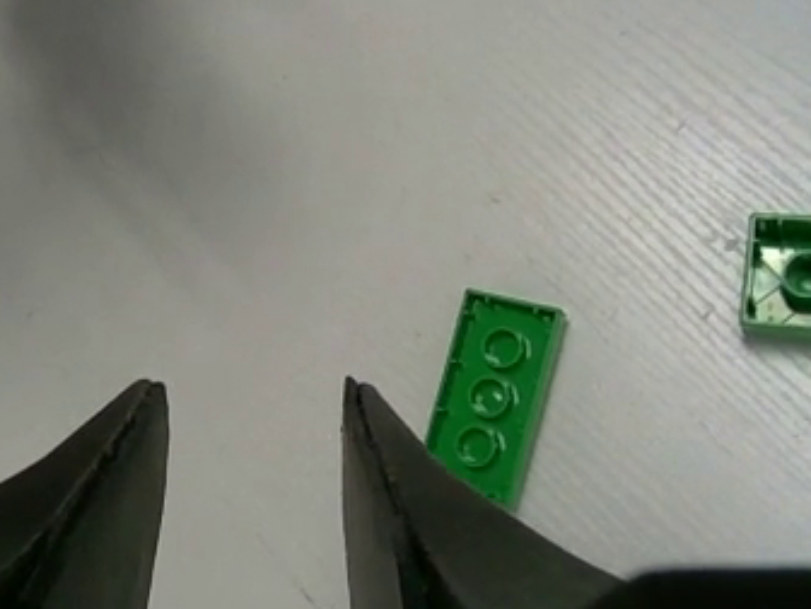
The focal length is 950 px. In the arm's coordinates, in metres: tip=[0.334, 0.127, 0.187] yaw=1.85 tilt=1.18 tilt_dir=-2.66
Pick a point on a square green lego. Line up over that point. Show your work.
Square green lego: pixel (809, 283)
Where the gripper would land: (505, 473)
Gap right in the image ≈ 0.091 m
Gap up in the image ≈ 0.051 m
Image right, in the arm's axes = (cos(yaw), sin(yaw)) = (cos(1.85), sin(1.85)) = (-0.276, 0.961)
Image up, in the arm's axes = (-sin(yaw), cos(yaw)) = (-0.961, -0.276)
Move = gap right · image right + gap up · image up = 0.091 · (-0.276, 0.961) + 0.051 · (-0.961, -0.276) = (-0.074, 0.073) m
Target = tip + move = (0.334, 0.127) + (-0.074, 0.073) = (0.260, 0.200) m
Length of the move = √((-0.074)² + 0.073²) = 0.104 m
Already lined up (within 0.02 m)? 0.104 ≥ 0.02, so no
